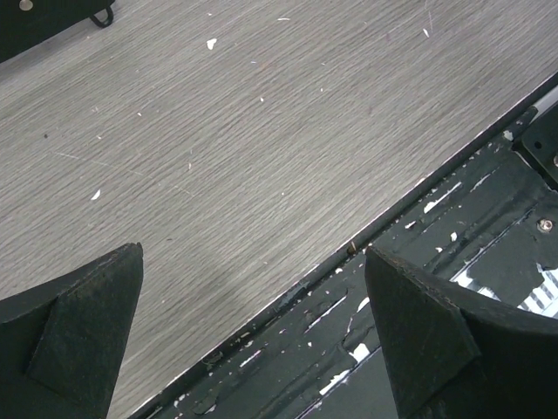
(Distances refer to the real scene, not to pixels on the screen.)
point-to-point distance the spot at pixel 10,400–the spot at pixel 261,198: 22.0 cm
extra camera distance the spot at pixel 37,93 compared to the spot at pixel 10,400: 20.6 cm
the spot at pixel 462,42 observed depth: 33.5 cm
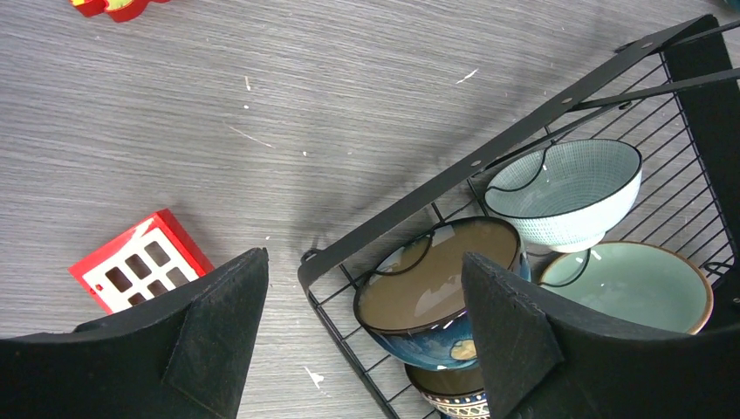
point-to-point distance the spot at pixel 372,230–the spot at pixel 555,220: 12.1 cm
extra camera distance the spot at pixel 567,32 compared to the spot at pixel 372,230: 9.4 cm
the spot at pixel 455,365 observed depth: 22.2 cm
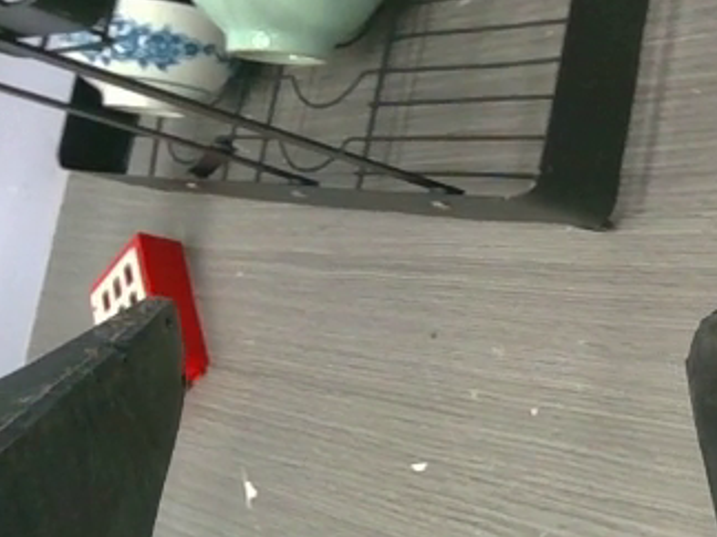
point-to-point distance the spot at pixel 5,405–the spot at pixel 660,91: 32.8 cm
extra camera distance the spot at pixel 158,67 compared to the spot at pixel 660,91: 16.1 cm
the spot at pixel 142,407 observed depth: 13.5 cm
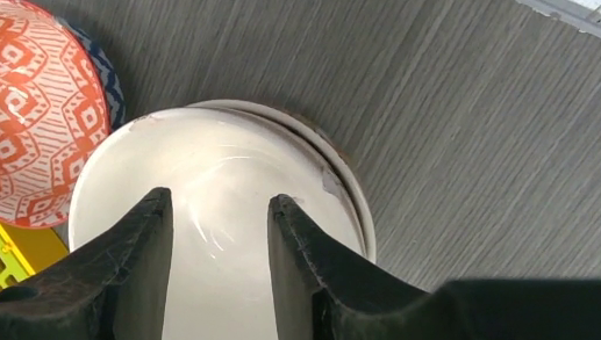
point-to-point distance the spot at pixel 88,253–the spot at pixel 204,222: 14.0 cm
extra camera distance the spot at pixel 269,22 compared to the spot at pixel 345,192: 4.9 cm
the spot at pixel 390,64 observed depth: 23.5 cm
